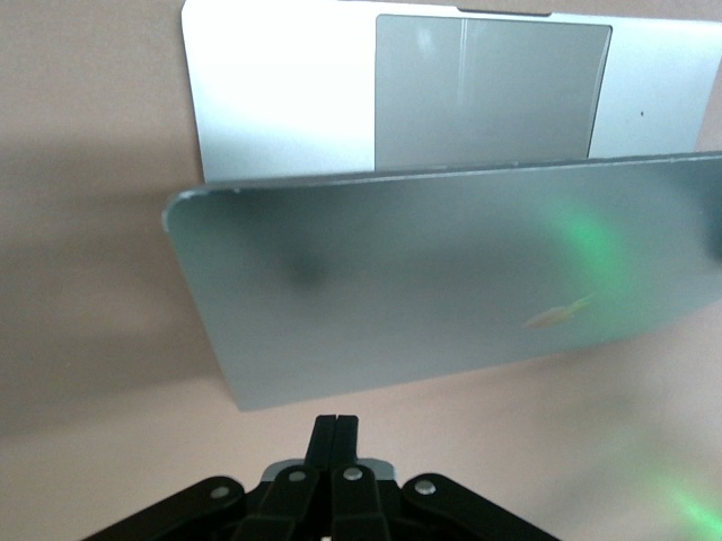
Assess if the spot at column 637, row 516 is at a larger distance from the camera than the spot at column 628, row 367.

Yes

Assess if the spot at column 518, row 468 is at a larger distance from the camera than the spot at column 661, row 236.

Yes

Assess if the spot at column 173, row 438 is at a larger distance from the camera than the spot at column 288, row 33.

Yes

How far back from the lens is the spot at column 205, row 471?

The depth is 28.0 centimetres.

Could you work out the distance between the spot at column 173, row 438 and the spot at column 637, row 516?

Around 48.1 centimetres, point to point.

